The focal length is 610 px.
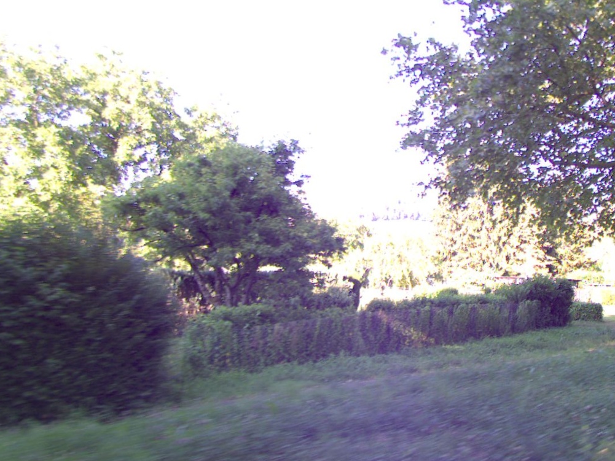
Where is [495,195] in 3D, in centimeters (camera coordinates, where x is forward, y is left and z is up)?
(2142, -673, 120)

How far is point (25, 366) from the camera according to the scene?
902 cm

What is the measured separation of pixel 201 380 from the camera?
13122mm

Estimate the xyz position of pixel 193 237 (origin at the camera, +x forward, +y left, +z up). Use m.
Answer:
(19.17, 3.45, -0.24)

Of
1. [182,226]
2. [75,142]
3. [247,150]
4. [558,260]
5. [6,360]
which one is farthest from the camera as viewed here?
[558,260]

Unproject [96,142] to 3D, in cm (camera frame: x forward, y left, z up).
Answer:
(3816, 1248, 498)

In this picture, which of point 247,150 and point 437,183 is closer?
point 247,150

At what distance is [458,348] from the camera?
19068 millimetres

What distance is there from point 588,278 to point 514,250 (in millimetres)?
10636

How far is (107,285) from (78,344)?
987 millimetres

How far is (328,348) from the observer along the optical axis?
17274mm

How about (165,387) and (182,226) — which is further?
(182,226)

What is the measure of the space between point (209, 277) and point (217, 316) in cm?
951

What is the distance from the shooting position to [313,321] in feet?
57.5

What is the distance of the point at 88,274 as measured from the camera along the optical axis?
9.71m

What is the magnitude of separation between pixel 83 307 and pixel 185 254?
12087mm

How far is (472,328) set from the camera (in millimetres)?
23219

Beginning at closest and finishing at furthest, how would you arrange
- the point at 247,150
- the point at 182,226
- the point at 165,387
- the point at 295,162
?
the point at 165,387
the point at 182,226
the point at 247,150
the point at 295,162

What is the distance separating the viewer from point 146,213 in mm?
18561

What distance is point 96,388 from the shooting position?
963 centimetres

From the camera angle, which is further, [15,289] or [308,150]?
[308,150]

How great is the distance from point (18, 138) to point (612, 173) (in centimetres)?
2956

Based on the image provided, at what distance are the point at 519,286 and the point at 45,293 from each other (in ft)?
75.7
